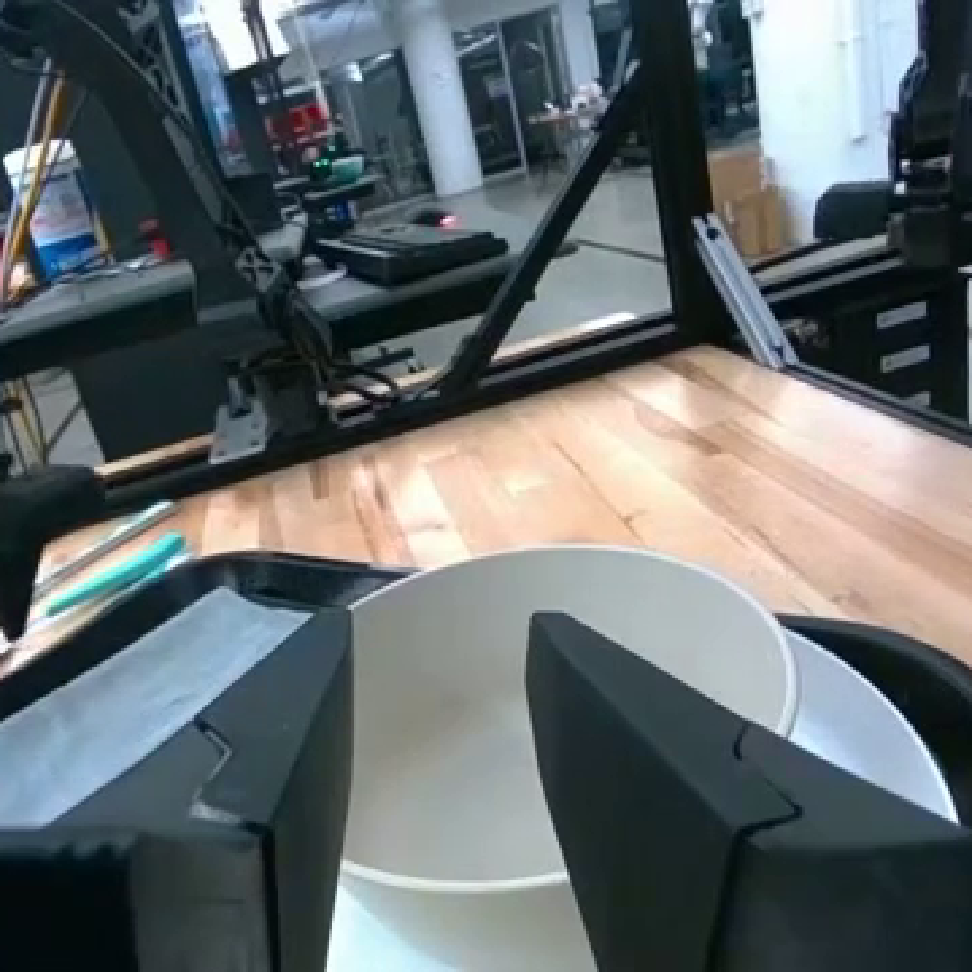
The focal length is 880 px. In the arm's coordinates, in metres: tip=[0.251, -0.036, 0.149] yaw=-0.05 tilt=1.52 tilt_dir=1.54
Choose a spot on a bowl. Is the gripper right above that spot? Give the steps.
Bowl: pixel (457, 708)
Spot straight below the gripper: below the picture
Offset right in the picture: about -0.014 m
Offset up in the picture: about 0.190 m
Picture right, in the arm's axes = (cos(yaw), sin(yaw)) = (cos(-0.05), sin(-0.05)) = (0.999, -0.050)
Picture up, in the arm's axes = (-sin(yaw), cos(yaw)) = (0.050, 0.999)
Move = offset right * picture right + offset up * picture up = -0.014 * (0.999, -0.050) + 0.190 * (0.050, 0.999) = (-0.004, 0.191) m
Target = tip + move = (0.251, -0.036) + (-0.004, 0.191) = (0.247, 0.155) m
Length of the move = sqrt((-0.004)^2 + 0.191^2) = 0.191 m
Lined up (within 0.02 m)? 0.191 >= 0.02, so no
